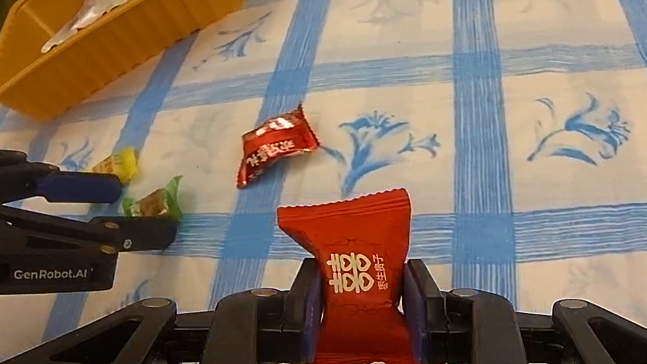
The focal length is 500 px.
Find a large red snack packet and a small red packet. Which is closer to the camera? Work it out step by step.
Large red snack packet: at (357, 239), depth ~ 14.3 cm
Small red packet: at (288, 134), depth ~ 27.4 cm
Compare the depths: 14.3 < 27.4
Closer to the camera: large red snack packet
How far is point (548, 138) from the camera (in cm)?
24.4
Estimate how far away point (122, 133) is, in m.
0.335
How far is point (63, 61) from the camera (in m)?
0.339
